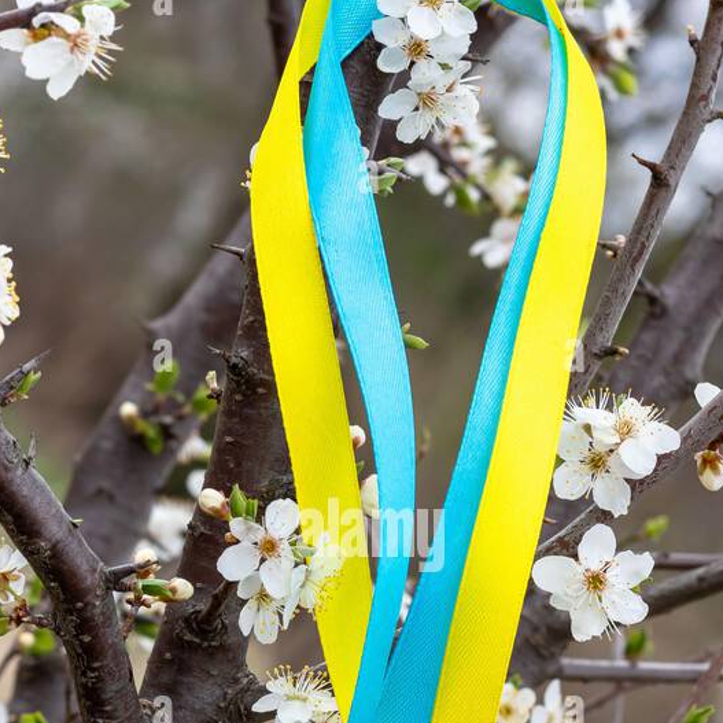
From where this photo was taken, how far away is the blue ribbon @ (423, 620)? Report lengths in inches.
roughly 17.9 inches
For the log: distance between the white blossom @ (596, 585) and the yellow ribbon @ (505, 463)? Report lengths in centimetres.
roughly 3.2 centimetres
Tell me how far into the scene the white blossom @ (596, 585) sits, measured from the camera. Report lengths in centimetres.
roughly 45.9 centimetres
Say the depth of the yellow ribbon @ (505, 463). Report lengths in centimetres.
roughly 44.5 centimetres
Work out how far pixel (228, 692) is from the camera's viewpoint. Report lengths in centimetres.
roughly 48.6 centimetres
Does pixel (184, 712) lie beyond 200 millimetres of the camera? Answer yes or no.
yes
